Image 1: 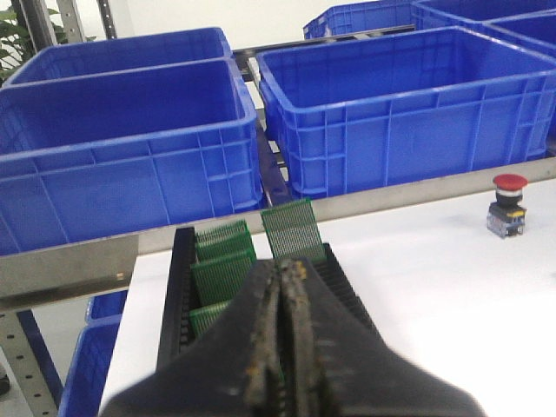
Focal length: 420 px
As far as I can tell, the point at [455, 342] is 40.3 centimeters from the camera.
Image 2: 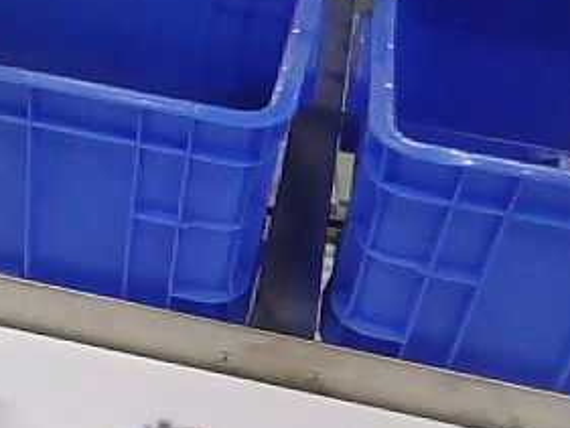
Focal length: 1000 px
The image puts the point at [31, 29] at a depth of 84.3 centimeters.
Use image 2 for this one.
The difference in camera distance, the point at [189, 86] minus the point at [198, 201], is 28.9 centimeters.
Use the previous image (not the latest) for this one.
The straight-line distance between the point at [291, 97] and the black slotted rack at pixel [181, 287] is 56.9 centimeters.
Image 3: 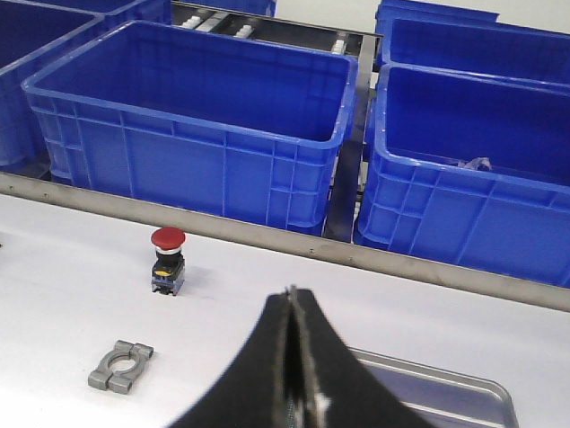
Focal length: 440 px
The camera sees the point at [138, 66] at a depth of 82.5 centimeters.
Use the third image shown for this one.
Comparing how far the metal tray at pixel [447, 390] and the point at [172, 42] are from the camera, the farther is the point at [172, 42].
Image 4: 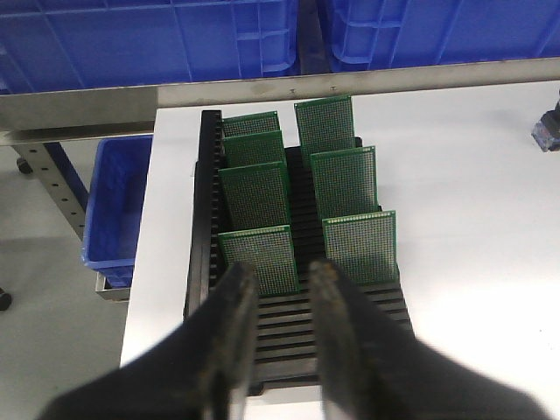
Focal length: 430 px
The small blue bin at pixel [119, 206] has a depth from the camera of 103.0 centimeters.
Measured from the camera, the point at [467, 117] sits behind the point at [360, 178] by 15.4 centimeters.
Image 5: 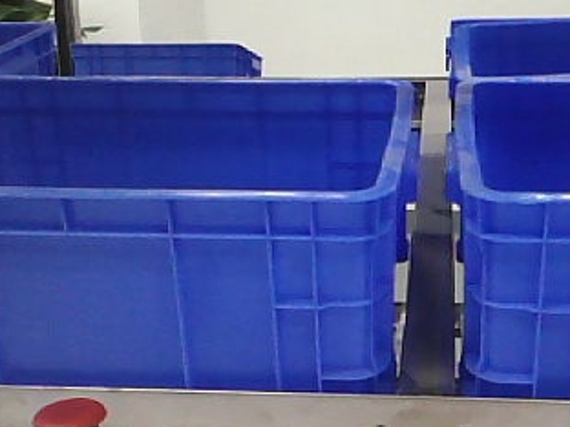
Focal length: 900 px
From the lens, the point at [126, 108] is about 88.2 centimeters away.
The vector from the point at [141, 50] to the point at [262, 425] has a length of 158.2 centimeters.
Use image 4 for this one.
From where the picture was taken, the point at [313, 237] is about 42.0 centimeters away.
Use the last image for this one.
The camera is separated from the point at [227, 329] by 60.7 centimeters.
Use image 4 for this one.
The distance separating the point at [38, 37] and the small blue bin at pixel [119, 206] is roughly 59.2 centimeters.
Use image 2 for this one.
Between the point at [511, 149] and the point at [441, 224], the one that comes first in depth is the point at [441, 224].
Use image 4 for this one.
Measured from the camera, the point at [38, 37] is 48.8 centimeters away.
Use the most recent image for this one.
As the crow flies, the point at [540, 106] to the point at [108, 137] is 41.0 centimeters.
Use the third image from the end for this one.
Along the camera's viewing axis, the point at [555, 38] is 94.2 centimeters out.
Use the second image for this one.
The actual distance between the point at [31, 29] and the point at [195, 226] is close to 35.3 centimeters.
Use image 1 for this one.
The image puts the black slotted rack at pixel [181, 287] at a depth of 37.6 centimeters.
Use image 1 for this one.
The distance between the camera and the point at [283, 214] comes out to 48.3 centimeters.
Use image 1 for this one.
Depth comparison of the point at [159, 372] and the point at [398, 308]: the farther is the point at [398, 308].
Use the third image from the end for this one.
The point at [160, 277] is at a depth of 51.8 centimeters.
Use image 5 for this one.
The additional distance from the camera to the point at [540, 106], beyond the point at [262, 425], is 19.4 centimeters.
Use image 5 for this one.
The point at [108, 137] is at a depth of 89.4 centimeters.
